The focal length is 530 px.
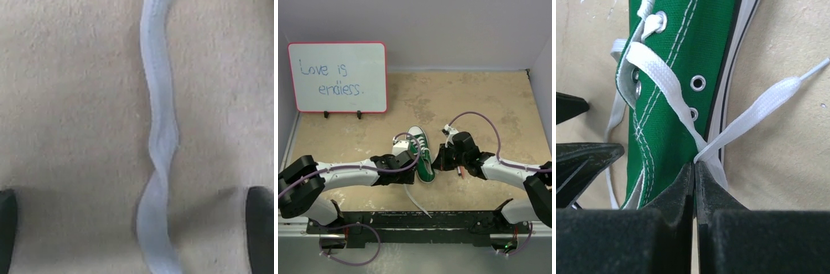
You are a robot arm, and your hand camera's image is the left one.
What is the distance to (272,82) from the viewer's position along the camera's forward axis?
14.9cm

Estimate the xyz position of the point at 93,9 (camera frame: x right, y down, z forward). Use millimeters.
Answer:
(-11, -33, 138)

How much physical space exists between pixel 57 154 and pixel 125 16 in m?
0.04

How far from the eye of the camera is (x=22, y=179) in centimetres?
15.2

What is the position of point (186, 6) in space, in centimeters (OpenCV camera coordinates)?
(1.3, -3.5, 13.9)

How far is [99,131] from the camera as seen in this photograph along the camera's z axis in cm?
15.0

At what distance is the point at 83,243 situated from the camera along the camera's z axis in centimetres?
16.2

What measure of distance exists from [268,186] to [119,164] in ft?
0.15

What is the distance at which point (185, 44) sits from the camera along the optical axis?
143mm

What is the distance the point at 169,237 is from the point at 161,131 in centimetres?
3.5

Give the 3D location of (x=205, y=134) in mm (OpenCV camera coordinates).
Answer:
(20, -1, 153)

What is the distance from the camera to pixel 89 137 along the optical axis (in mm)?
150

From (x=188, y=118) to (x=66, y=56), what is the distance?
0.126ft

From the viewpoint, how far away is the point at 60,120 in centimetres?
14.7

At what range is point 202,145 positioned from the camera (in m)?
0.15

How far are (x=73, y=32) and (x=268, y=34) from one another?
0.173ft

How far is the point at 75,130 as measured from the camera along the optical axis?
0.488ft

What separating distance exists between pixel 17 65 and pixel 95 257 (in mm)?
63
